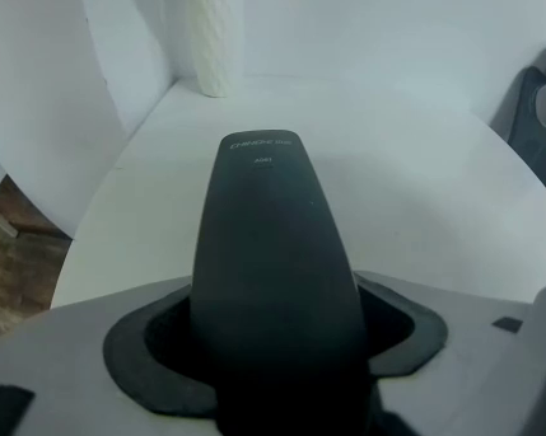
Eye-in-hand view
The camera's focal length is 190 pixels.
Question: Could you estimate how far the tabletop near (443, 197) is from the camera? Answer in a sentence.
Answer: The distance from the camera to the tabletop near (443, 197) is 0.174m.

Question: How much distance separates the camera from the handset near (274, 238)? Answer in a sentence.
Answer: Measured from the camera, the handset near (274, 238) is 0.085m away.

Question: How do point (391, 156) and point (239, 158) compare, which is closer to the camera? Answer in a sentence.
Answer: Between point (391, 156) and point (239, 158), the one closer to the camera is point (239, 158).

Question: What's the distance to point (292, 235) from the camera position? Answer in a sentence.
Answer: Point (292, 235) appears at a camera distance of 0.086m.

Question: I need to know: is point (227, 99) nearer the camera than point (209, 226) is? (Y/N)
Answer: N

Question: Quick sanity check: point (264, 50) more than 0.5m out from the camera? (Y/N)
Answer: N

